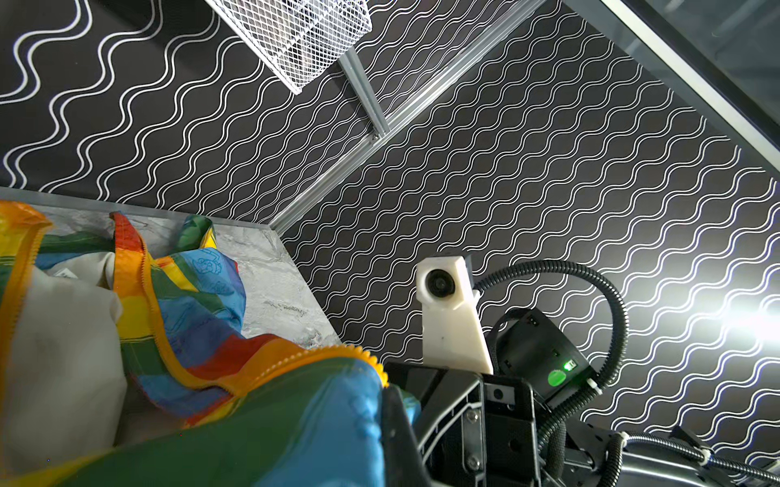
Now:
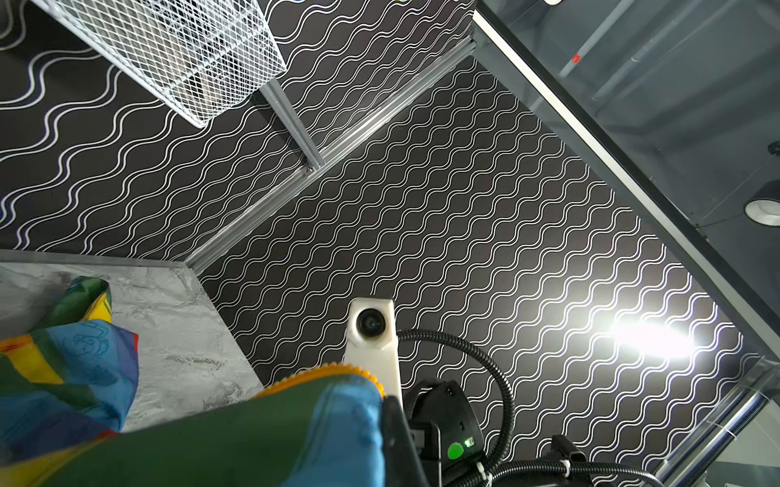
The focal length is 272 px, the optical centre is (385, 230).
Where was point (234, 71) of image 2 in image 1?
[328, 35]
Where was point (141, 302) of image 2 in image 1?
[242, 256]
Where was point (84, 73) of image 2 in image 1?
[199, 54]
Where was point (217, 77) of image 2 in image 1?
[314, 43]
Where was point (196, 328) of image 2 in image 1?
[283, 281]
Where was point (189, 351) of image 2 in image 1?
[280, 299]
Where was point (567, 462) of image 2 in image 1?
moved
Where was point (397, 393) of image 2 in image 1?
on the gripper
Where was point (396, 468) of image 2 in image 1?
on the gripper
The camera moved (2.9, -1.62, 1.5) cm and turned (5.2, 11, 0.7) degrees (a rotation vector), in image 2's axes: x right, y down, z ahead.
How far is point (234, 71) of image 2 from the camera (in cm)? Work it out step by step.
Same point in image 1: (328, 35)
Lens distortion: small, but non-square pixels can throw off triangulation
Estimated depth ~ 25.4 cm
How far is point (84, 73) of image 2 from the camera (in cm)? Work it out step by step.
Same point in image 1: (199, 54)
Lens distortion: small, but non-square pixels can throw off triangulation
Estimated depth ~ 29.8 cm
